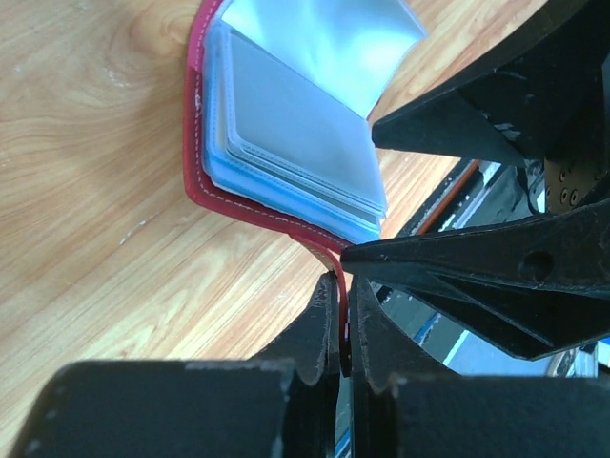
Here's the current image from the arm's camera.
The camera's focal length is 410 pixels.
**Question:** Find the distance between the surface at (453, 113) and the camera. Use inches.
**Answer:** 6.3

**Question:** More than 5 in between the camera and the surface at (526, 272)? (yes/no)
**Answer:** No.

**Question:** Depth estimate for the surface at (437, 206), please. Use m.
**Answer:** 0.299

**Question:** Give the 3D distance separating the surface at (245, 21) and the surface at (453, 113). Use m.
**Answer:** 0.092

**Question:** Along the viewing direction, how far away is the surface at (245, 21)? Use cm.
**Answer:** 17.1

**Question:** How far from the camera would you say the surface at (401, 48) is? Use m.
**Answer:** 0.203

